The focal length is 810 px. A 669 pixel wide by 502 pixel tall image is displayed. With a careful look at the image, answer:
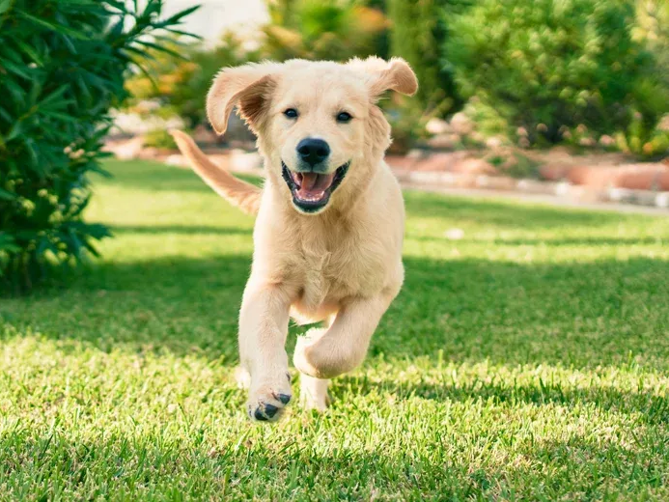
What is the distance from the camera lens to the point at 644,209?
10.9m

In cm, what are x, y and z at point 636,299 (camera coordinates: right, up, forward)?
(200, -32, 538)

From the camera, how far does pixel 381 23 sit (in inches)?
837

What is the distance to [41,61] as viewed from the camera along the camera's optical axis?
485cm

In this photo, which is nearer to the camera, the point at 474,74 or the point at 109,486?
the point at 109,486

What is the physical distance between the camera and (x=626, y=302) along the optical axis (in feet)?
17.5

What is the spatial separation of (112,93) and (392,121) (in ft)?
39.7

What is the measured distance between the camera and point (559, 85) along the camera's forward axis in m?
14.5

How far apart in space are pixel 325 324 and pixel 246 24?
1988cm

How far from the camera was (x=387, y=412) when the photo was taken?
11.1ft

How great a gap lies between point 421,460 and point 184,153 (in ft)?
7.65

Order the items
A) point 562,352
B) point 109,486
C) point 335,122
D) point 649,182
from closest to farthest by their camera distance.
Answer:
point 109,486 → point 335,122 → point 562,352 → point 649,182

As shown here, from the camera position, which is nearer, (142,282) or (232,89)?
(232,89)

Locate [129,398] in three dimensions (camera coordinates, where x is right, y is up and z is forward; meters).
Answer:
(-0.90, -0.65, 3.54)

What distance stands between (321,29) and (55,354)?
1689cm

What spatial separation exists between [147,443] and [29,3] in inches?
128

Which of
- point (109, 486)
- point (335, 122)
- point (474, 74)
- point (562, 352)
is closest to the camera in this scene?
point (109, 486)

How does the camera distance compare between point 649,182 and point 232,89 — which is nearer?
point 232,89

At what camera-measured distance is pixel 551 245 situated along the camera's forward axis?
311 inches

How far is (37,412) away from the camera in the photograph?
10.8ft

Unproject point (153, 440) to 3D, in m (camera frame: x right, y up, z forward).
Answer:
(-0.66, -0.70, 2.95)

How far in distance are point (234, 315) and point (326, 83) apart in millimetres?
2588

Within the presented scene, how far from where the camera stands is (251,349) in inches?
120
